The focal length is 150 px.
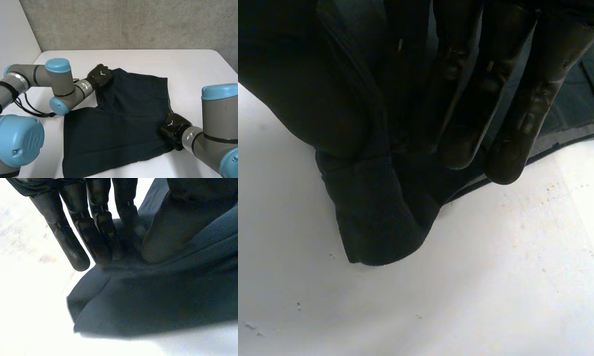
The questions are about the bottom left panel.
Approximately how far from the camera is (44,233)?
486 mm

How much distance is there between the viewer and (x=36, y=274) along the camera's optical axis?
0.453 metres

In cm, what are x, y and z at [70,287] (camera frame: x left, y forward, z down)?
(15.6, 46.8, 6.2)

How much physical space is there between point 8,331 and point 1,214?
1.096ft

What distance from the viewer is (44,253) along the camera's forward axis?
1.561 feet

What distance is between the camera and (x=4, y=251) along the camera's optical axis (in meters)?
0.413

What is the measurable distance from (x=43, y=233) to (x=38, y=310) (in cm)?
24.6

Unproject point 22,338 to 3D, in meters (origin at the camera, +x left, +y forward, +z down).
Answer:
(0.270, 0.404, 0.198)

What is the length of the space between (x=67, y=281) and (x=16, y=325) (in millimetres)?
186

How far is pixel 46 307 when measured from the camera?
1.487 ft

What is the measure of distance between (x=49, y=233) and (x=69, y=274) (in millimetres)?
155

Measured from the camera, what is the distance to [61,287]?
49.1 centimetres

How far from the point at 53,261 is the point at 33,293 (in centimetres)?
11.8

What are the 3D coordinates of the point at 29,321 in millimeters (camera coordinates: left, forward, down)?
(262, 420, 155)

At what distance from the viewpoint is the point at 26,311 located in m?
0.420

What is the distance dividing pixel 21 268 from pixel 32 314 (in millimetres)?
141

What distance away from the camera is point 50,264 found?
48.1 centimetres

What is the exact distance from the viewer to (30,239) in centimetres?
45.8
